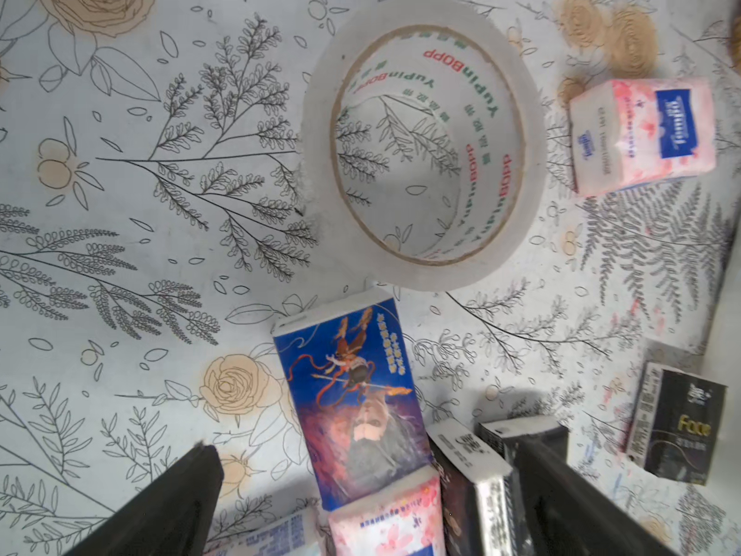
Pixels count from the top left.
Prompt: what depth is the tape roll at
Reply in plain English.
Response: About 15.9cm.

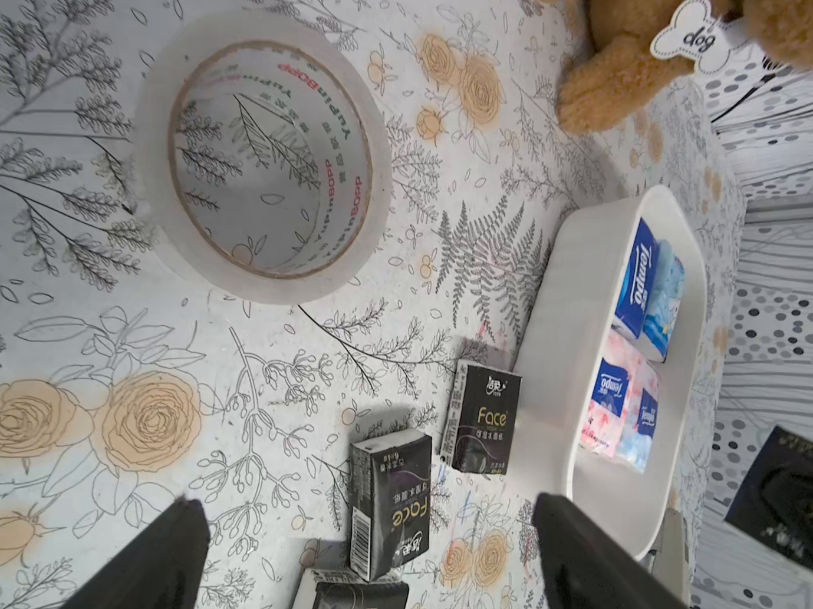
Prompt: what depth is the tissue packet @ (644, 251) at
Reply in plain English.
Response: About 28.5cm.

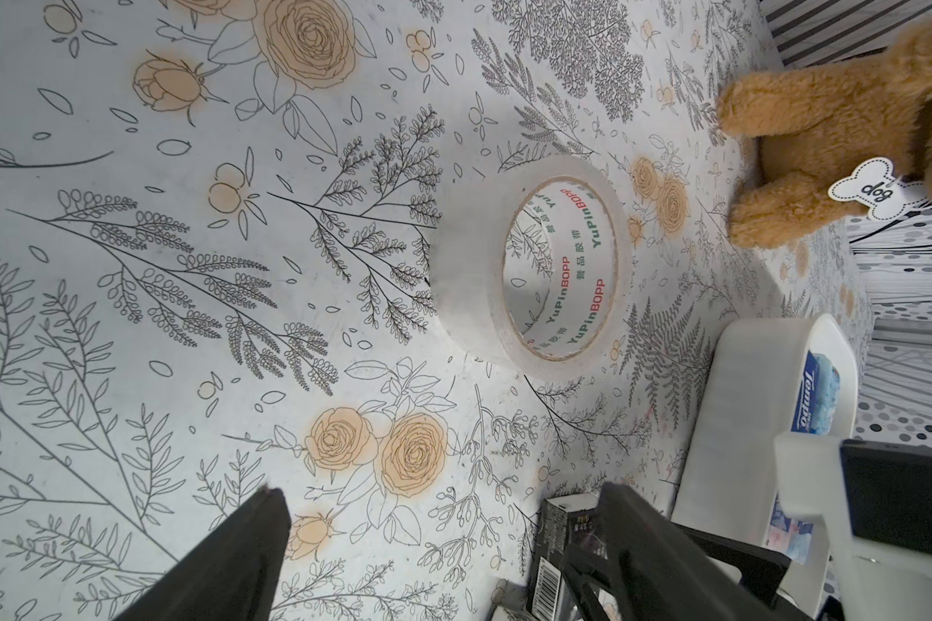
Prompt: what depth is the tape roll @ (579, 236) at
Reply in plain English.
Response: About 20.9cm.

